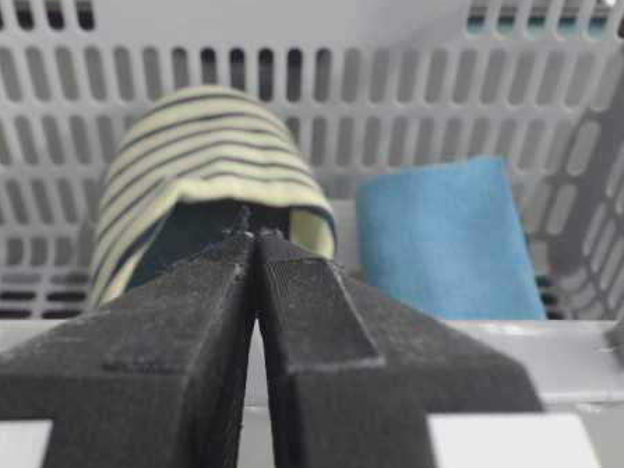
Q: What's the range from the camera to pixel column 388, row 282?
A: Its depth is about 0.412 meters.
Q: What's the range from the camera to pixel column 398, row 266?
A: Its depth is about 0.417 meters.
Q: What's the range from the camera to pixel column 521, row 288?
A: Its depth is about 0.403 meters.
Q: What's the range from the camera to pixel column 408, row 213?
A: Its depth is about 0.438 meters.
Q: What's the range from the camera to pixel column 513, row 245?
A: Its depth is about 0.421 meters.
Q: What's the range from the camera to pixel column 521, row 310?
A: Its depth is about 0.395 meters.
